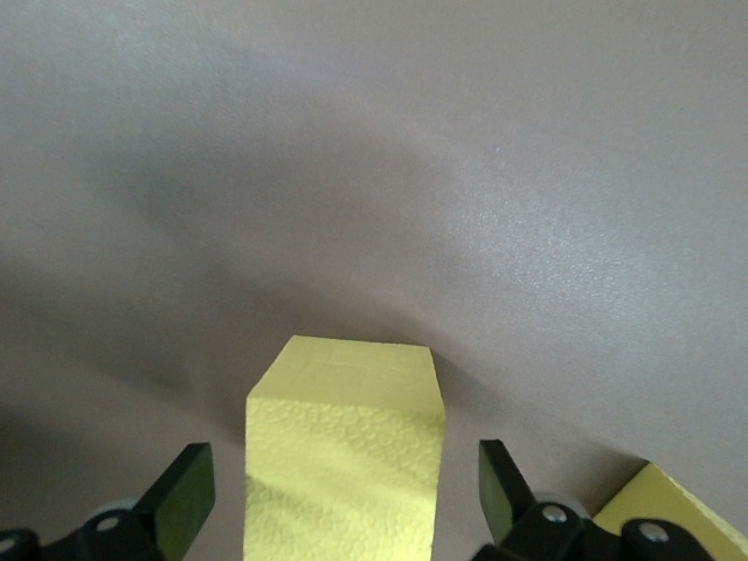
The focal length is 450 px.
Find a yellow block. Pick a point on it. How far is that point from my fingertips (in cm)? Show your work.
Where the fingertips would meet: pixel (346, 447), depth ≈ 16.4 cm
Yellow block: pixel (346, 414), depth ≈ 13.3 cm
Forward = object depth − fingertip depth = 13.3 − 16.4 = -3.1 cm
Right of the fingertips ≈ 0.2 cm
Down from the fingertips ≈ -2.1 cm
Straight-line distance = √(forward² + right² + down²) = √((-3.1)² + 0.2² + (-2.1)²) = 3.7 cm
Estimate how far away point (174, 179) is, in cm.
18.6
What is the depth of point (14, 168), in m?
0.188
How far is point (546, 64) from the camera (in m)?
0.173
